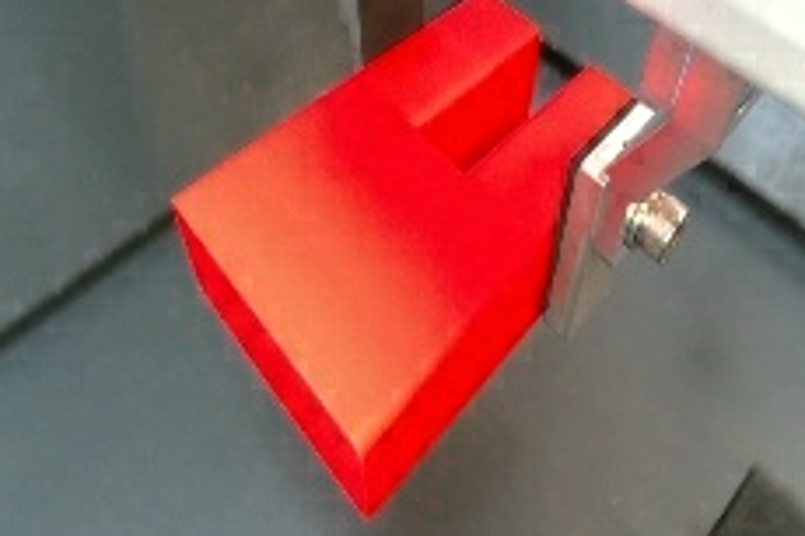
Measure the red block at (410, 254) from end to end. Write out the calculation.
True size ~ 11.0 cm
Edges: (256, 367), (627, 98)
Apparent size = sqrt((627 - 256)**2 + (367 - 98)**2) = 458 px
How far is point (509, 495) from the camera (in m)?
0.181
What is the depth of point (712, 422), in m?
0.199
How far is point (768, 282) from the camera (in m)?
0.232
